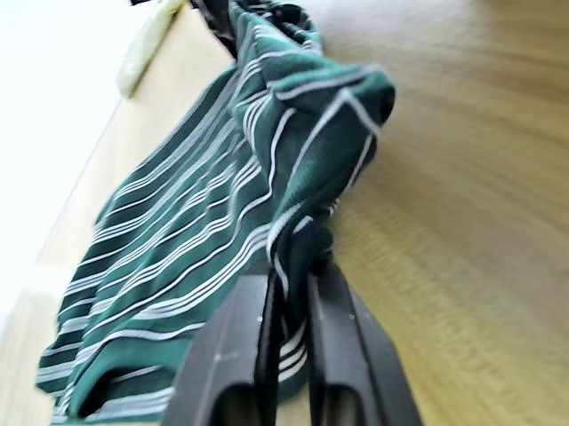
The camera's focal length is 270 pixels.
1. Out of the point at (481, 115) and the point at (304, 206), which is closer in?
the point at (304, 206)
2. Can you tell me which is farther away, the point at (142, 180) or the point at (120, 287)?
the point at (142, 180)
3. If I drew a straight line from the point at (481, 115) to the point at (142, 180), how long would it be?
approx. 0.321 m
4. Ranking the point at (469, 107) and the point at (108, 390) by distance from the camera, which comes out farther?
the point at (108, 390)
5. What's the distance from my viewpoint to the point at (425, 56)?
approx. 0.138 m
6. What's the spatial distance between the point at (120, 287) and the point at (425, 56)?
approx. 0.275 m
